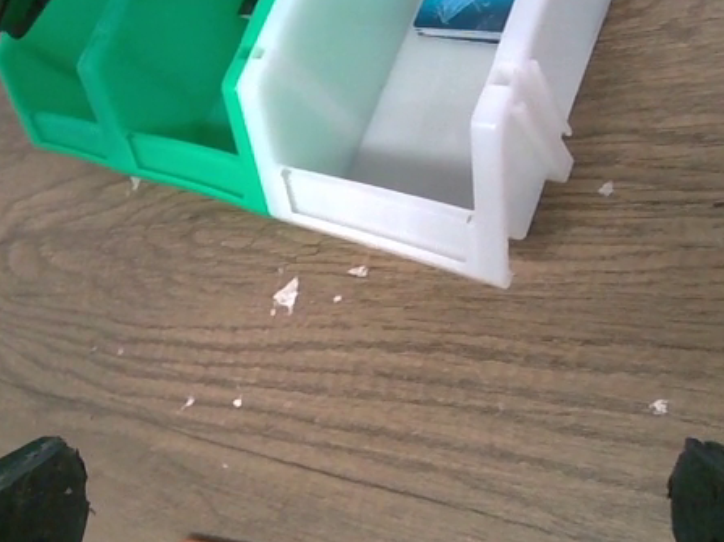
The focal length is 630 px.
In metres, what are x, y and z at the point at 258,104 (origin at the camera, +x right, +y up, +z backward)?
(-0.043, 0.069, -0.261)

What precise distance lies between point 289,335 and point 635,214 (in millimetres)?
167

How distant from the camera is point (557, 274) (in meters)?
0.251

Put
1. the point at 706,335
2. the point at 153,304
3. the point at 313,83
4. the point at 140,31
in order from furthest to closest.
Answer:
the point at 153,304 > the point at 140,31 > the point at 313,83 > the point at 706,335

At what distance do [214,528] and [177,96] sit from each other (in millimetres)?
237

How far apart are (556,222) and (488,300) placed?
0.138ft

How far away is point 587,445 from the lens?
228 mm

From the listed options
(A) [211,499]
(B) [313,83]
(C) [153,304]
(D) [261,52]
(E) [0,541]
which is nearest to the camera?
(E) [0,541]

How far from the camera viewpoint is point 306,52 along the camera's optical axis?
0.895ft

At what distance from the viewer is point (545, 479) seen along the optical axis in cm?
23.2

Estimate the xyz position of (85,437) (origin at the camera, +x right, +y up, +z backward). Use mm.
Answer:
(-160, -96, -369)

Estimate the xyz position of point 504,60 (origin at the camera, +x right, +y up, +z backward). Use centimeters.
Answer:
(4.5, 6.7, -19.8)

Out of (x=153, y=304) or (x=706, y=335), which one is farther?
(x=153, y=304)

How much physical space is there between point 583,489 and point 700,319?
0.238 ft

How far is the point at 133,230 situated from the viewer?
1.313 feet

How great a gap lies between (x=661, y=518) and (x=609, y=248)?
0.097 m

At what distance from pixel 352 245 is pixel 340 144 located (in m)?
0.049

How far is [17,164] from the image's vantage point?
504mm

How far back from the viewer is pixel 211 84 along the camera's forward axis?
15.07 inches

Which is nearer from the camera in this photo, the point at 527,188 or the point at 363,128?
the point at 527,188

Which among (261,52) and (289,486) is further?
(289,486)

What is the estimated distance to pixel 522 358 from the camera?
0.249 m

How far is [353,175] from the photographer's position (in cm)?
31.7
